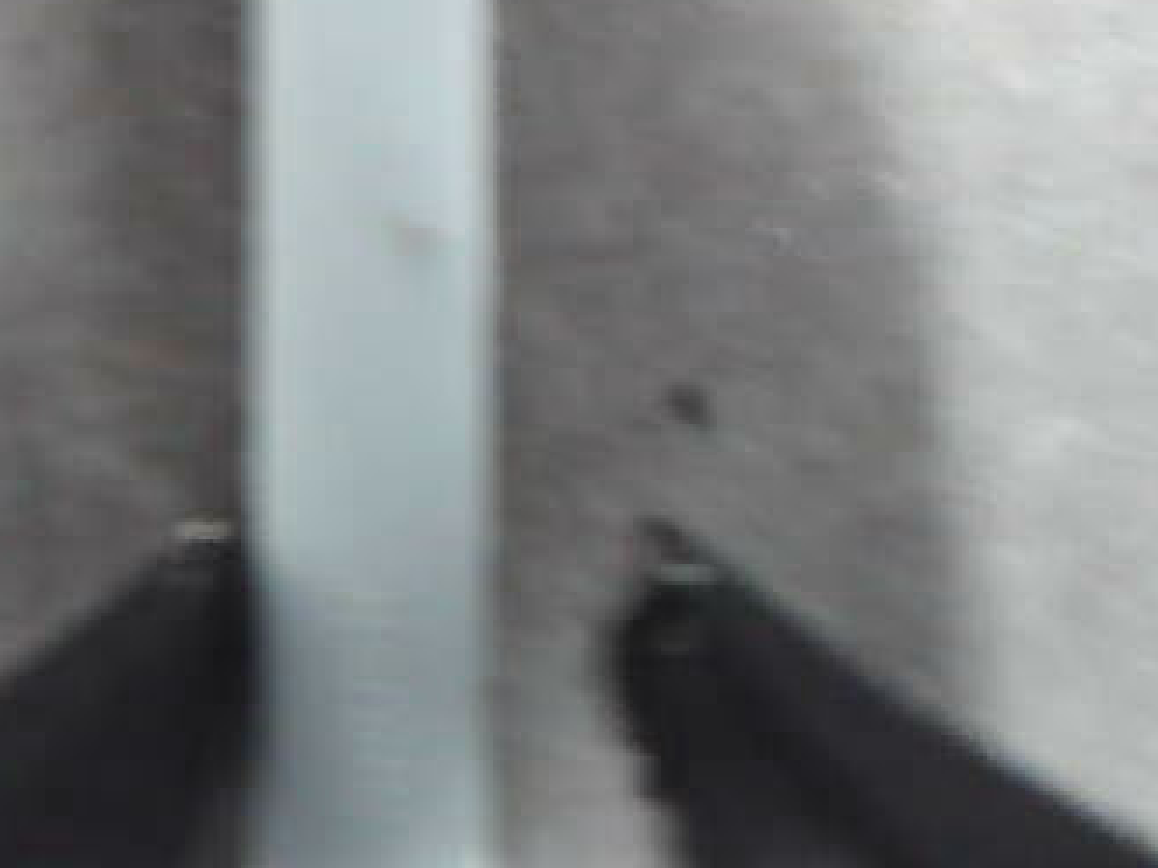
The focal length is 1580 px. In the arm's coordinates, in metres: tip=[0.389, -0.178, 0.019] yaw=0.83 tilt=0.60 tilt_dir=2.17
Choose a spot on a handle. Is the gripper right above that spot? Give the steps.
Handle: pixel (372, 225)
Where the gripper would land: (434, 579)
Gap right in the picture ≈ -0.007 m
Gap up in the picture ≈ 0.028 m
Picture right, in the arm's axes = (cos(yaw), sin(yaw)) = (cos(0.83), sin(0.83)) = (0.675, 0.738)
Picture up, in the arm's axes = (-sin(yaw), cos(yaw)) = (-0.738, 0.675)
Move = gap right × picture right + gap up × picture up = -0.007 × (0.675, 0.738) + 0.028 × (-0.738, 0.675) = (-0.025, 0.014) m
New position = tip + move = (0.389, -0.178) + (-0.025, 0.014) = (0.364, -0.164) m
Length of the move = √((-0.025)² + 0.014²) = 0.029 m
Lined up (within 0.02 m)? 0.029 ≥ 0.02, so no
